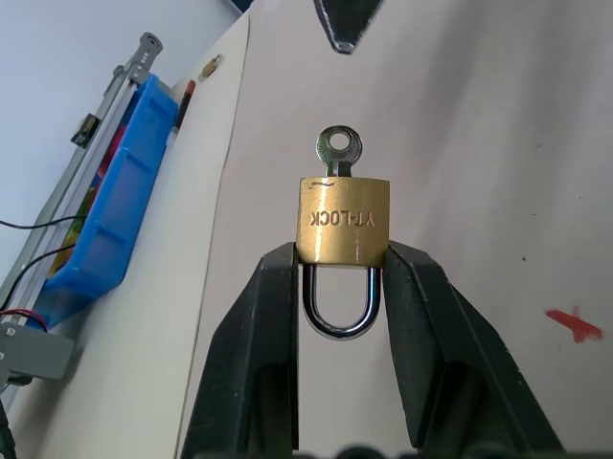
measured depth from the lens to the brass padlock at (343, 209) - 98 mm
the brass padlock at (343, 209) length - 58 mm
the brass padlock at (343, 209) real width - 24 mm
